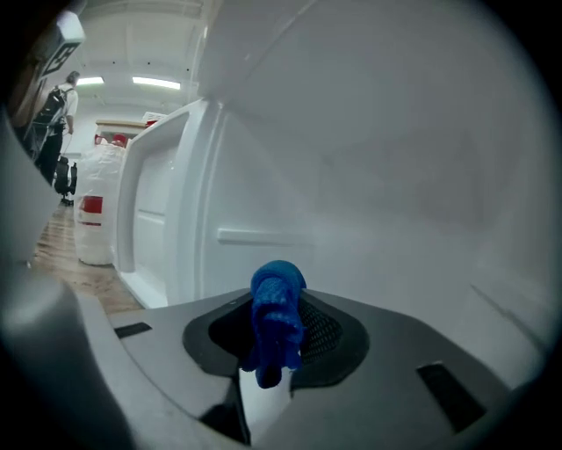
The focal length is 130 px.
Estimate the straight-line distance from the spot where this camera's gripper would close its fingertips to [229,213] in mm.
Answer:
84

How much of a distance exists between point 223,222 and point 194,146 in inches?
3.76

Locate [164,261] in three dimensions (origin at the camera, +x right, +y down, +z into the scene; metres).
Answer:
(-0.141, 0.045, 0.129)

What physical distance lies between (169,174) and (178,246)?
13.6cm

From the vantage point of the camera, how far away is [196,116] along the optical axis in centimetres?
12.6

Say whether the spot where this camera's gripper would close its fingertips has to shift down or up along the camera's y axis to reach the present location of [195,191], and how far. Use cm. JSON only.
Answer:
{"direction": "up", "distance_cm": 8.8}

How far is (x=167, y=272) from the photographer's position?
127mm

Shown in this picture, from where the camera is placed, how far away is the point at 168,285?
0.417 ft

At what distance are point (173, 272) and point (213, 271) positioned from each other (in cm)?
5.4

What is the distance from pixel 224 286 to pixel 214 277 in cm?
1.5

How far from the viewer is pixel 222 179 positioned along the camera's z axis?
128 mm

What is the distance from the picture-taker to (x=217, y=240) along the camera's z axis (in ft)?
0.420

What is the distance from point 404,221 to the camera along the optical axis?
10.8 cm

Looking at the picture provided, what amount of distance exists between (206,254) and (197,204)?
0.171 ft

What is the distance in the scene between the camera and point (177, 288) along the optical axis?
0.408 ft

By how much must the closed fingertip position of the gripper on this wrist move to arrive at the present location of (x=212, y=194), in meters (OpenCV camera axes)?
(-0.061, -0.083, 0.018)

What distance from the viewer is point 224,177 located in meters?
0.129

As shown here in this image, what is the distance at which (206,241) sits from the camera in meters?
0.124

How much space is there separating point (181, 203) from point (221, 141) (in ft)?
0.260

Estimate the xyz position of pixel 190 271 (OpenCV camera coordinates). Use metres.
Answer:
(-0.097, 0.050, 0.123)

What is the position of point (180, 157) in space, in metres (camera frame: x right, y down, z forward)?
(-0.119, -0.080, 0.127)
